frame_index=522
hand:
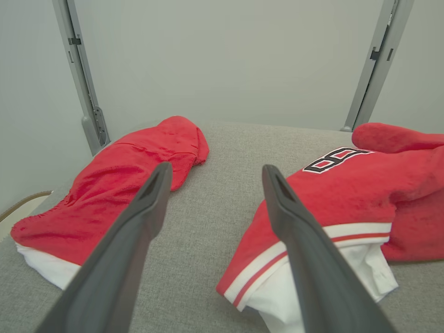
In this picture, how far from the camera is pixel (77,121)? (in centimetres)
74.0

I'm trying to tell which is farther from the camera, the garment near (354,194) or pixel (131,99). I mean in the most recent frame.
pixel (131,99)

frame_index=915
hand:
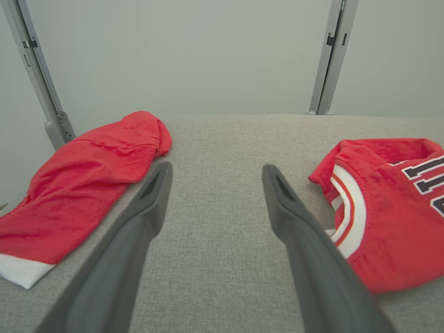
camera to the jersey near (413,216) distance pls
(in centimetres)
19.6

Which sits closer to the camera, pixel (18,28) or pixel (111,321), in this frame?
pixel (111,321)

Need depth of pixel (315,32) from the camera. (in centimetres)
70.2

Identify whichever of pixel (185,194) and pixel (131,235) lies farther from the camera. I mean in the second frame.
pixel (185,194)

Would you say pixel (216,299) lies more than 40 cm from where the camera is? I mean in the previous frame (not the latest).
No

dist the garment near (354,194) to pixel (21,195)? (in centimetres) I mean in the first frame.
74.5

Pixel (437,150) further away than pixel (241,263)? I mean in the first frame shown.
Yes

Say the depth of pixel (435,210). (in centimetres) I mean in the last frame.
20.4

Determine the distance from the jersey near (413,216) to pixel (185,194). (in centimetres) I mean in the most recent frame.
22.1

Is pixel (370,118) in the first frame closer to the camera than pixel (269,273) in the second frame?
No

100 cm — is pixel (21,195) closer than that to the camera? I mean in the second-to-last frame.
Yes

